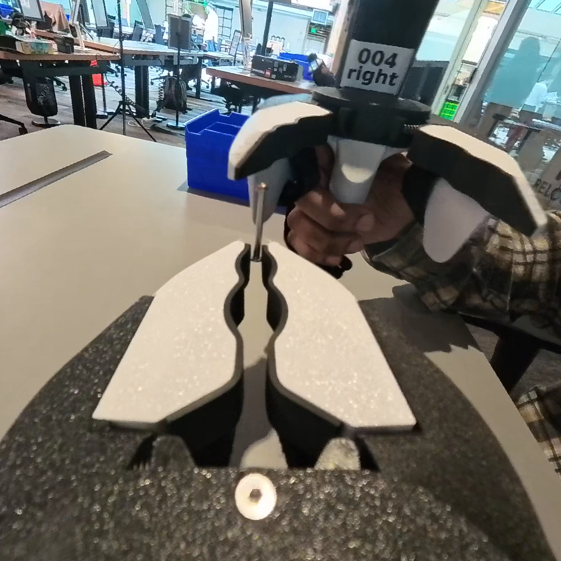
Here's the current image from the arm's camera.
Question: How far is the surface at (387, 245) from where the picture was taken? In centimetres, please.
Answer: About 30.2 centimetres from the camera.

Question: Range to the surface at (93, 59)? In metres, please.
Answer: I'd say 2.239 metres.

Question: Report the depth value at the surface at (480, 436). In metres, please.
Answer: Somewhere near 0.066 metres.

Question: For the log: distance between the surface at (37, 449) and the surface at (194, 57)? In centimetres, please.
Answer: Somewhere around 522.3 centimetres.

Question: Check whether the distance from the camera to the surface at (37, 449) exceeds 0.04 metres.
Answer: Yes.

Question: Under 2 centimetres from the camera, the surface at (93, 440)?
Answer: No.

